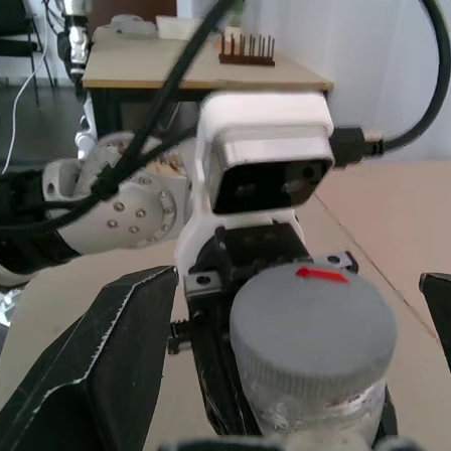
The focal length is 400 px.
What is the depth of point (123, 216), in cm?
22.4
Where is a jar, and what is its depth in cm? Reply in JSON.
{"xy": [317, 408], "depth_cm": 9.8}
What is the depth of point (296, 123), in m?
0.13
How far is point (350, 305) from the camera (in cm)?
11.1
